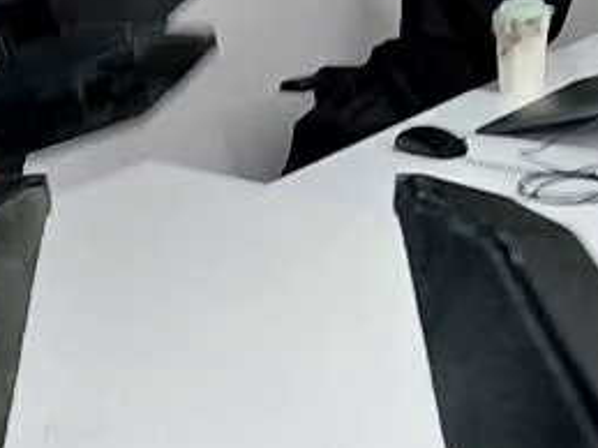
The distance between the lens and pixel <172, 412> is 489 mm.
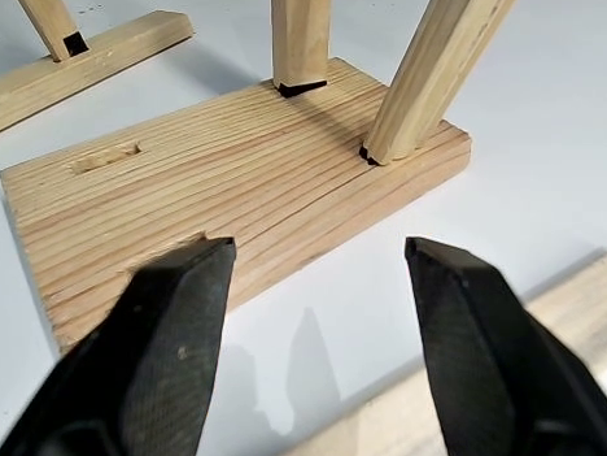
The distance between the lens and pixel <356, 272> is 198 mm.
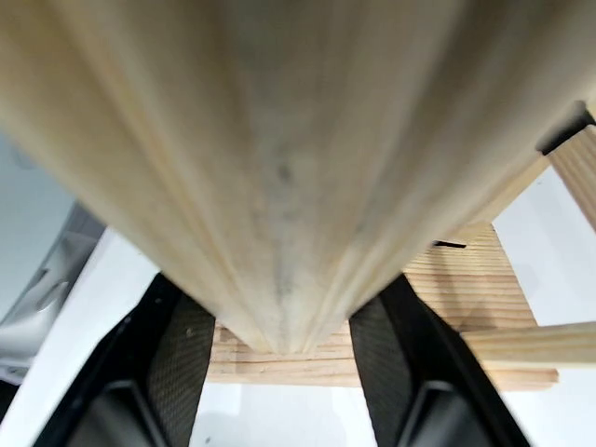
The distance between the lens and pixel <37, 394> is 183 mm.
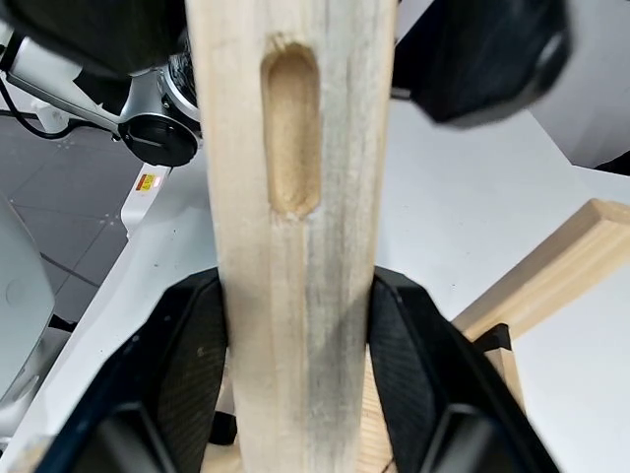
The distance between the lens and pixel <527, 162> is 622 mm.
